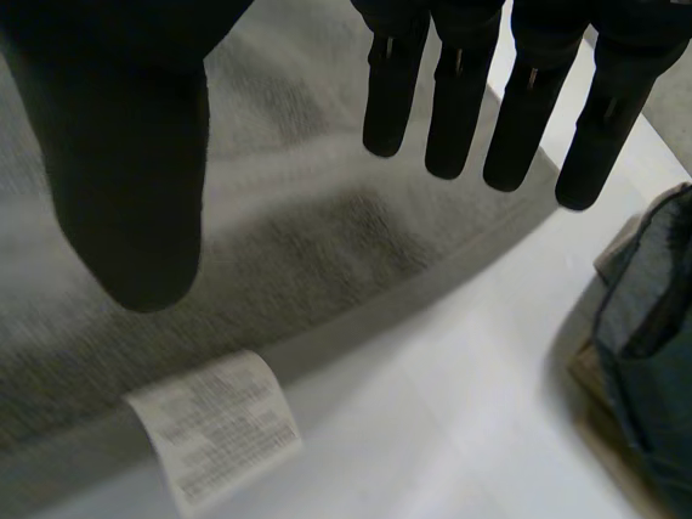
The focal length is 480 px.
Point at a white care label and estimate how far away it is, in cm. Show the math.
Location: (220, 426)
Opposite edges: (159, 459), (285, 400)
Size in pixels = √((285 - 159)² + (459 - 400)²) = 139 px
True size ≈ 5.0 cm
Distance = focal length × true size / size in pixels = 480 × 5.0 / 139 = 17.3 cm
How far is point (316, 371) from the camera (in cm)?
20.5
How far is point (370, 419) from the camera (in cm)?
20.9
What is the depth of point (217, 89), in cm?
24.1
